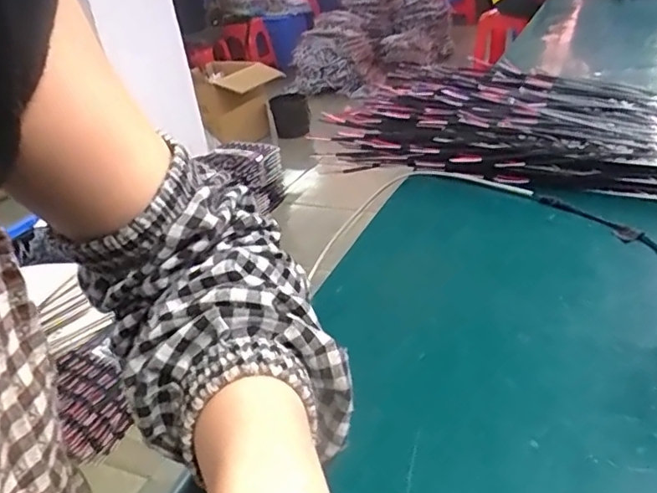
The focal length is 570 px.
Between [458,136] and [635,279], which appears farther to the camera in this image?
[458,136]

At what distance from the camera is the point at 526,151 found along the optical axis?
503 mm

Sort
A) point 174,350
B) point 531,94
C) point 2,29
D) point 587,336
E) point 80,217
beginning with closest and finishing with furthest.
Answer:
1. point 2,29
2. point 174,350
3. point 80,217
4. point 587,336
5. point 531,94

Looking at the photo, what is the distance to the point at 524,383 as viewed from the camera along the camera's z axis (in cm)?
31.2

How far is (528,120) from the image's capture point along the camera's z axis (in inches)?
21.08

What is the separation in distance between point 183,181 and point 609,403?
25.1 cm

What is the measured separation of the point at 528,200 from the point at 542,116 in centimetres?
9.8

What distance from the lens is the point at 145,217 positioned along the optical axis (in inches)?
10.56

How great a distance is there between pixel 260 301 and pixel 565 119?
1.313 ft

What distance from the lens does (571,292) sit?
0.375m

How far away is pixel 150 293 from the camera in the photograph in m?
0.276

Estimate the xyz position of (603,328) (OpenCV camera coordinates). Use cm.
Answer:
(17.0, 5.1, 34.1)

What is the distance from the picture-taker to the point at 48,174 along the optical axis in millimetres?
254

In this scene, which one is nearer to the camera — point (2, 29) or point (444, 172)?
point (2, 29)

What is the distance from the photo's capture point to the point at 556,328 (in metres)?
0.348

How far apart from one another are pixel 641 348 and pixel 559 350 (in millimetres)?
48

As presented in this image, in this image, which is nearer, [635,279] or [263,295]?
[263,295]

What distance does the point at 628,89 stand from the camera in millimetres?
581

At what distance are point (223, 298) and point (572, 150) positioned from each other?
1.227 ft

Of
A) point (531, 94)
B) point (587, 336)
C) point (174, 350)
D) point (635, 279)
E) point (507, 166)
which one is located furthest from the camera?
point (531, 94)

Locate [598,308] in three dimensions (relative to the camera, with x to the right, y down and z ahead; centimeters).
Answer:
(17.3, 4.0, 35.4)

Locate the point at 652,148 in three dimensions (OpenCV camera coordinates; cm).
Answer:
(28.0, -8.5, 47.5)

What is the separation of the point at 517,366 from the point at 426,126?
297mm
